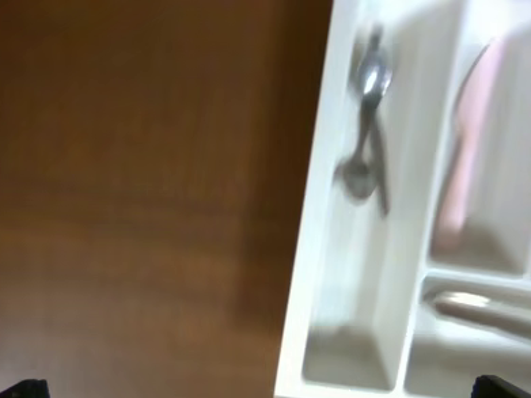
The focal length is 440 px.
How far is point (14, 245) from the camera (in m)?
0.369
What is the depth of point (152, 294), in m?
0.372
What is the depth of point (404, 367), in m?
0.332
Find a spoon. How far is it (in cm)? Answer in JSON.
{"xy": [372, 76], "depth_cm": 34.5}
